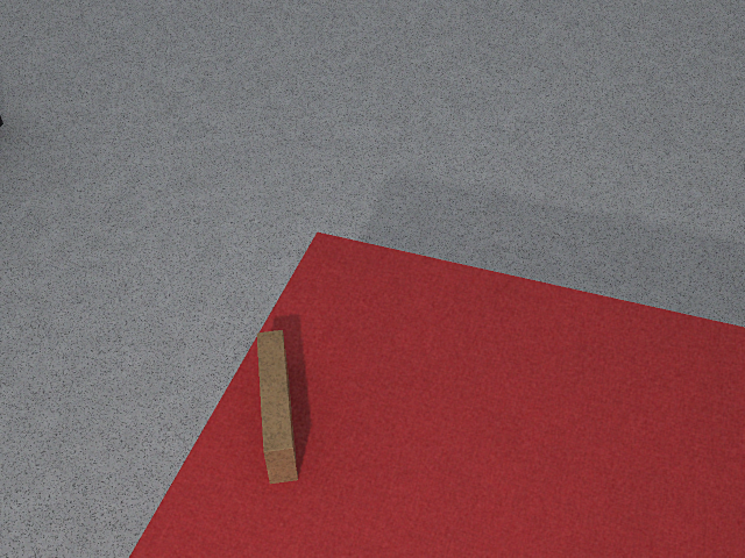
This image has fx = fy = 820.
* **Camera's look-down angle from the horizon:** 45 deg
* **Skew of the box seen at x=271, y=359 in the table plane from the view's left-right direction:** 82 deg
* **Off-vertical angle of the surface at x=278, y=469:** 0 deg
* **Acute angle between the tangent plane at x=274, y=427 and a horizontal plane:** 0 deg
